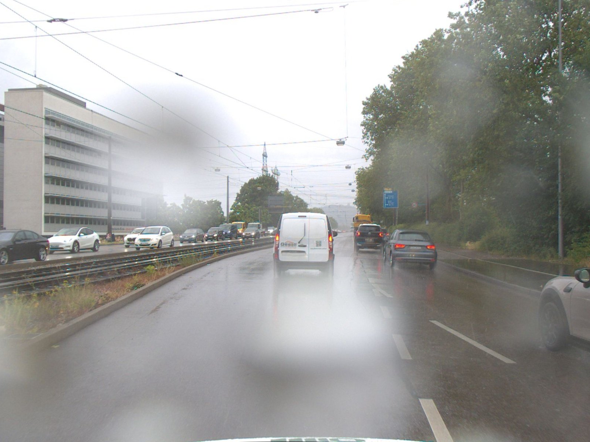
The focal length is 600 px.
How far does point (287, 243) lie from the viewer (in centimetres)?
1630

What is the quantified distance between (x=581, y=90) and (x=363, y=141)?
36386 mm

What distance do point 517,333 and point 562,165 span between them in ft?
57.5

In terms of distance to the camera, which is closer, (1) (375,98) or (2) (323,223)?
(2) (323,223)

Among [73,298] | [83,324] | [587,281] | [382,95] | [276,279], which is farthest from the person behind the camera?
[382,95]

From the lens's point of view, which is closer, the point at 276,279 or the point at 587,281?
the point at 587,281

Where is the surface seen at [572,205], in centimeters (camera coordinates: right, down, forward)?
(1097, -59, 2369)

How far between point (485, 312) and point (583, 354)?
4.25 meters

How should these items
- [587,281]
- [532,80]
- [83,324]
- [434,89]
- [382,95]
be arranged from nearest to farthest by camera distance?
[587,281] < [83,324] < [532,80] < [434,89] < [382,95]

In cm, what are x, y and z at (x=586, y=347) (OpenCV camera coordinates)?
(333, 138, 685)

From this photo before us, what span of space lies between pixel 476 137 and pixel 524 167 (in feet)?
9.99

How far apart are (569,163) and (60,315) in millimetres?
19384

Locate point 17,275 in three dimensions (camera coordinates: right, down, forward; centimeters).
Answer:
(-988, 184, 2106)

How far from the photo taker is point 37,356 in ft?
21.4

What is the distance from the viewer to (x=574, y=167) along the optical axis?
2226 cm

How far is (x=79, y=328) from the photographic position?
795 centimetres

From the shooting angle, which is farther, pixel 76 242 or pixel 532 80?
pixel 76 242

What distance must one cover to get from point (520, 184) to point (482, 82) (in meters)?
4.53

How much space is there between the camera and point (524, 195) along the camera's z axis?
26.7 meters

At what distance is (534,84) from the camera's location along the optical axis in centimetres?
2971

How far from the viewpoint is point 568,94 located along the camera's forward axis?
68.1 ft

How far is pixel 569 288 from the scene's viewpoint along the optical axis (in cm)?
744

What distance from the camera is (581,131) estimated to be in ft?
69.3
